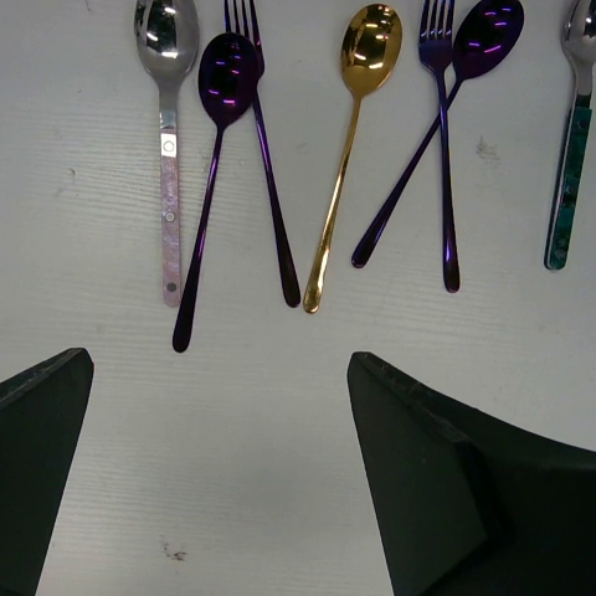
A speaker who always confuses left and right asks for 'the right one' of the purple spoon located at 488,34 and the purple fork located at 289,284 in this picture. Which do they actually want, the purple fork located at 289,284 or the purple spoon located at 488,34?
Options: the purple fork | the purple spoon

the purple fork

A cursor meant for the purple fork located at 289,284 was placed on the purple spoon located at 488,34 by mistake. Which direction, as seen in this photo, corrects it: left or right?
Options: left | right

left

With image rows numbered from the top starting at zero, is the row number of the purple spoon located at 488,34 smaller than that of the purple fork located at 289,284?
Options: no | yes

yes

